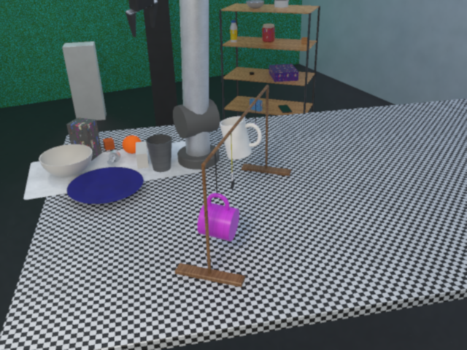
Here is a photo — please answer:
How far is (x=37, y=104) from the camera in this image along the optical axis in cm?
463.7

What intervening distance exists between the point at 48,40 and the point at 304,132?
3649 millimetres

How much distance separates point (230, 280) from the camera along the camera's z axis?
39.48 inches

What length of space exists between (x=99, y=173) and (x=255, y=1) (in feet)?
6.245

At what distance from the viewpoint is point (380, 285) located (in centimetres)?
99.6

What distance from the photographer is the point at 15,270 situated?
7.706 ft

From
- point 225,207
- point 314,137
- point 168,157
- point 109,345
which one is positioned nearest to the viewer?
point 109,345

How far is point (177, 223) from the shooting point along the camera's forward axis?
4.015ft

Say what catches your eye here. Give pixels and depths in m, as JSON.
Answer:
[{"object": "box", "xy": [85, 134], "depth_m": 1.526}, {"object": "mug", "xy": [219, 219], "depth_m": 1.001}]

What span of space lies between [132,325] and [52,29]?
426.1 cm

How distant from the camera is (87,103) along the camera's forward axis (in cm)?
411.6

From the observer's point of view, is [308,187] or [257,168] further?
[257,168]

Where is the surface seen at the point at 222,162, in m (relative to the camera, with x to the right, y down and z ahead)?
(-0.036, -0.044, 1.542)

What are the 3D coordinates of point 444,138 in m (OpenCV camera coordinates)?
(0.781, -0.137, 1.678)

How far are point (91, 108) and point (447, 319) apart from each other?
3.349 meters

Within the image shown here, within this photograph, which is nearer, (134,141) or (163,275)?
(163,275)

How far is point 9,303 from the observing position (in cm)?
213.6

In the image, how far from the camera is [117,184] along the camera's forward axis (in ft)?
4.624
